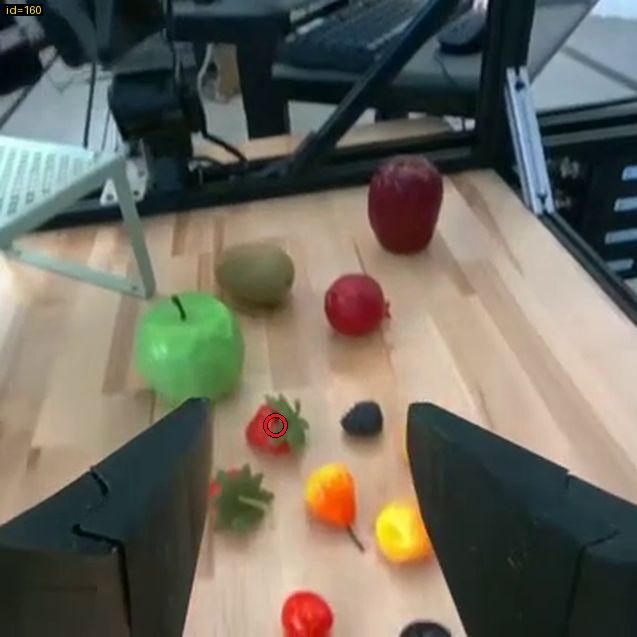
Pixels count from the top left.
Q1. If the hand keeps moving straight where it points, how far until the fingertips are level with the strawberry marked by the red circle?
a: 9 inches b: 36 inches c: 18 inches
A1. a

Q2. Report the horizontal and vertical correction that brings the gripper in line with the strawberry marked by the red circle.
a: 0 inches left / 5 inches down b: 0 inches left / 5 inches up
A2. a

